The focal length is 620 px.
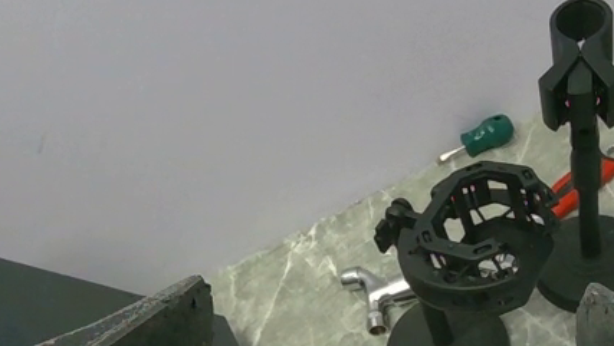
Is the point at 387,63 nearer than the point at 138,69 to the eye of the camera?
No

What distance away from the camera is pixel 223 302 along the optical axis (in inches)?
26.73

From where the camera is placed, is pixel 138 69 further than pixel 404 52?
No

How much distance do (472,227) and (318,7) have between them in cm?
28.4

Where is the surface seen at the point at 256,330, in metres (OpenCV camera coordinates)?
(-0.048, 0.159, 0.632)

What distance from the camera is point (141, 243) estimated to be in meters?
0.68

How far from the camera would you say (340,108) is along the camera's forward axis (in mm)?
654

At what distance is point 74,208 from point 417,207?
34.3 cm

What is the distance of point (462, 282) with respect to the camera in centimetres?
34.5

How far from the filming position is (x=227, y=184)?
2.189 feet

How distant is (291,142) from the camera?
660mm

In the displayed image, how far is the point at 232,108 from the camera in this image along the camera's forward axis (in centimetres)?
62.4

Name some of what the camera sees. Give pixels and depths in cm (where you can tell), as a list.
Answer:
- clip stand (583, 88): 37.7 cm
- cage-shaped holder (478, 237)

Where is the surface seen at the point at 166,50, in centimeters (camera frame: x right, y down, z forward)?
(-11.9, -10.6, 58.2)

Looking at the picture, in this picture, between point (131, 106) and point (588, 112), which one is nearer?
point (588, 112)

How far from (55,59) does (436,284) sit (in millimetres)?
384

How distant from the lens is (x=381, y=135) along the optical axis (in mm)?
685

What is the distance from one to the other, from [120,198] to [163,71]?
5.45 inches
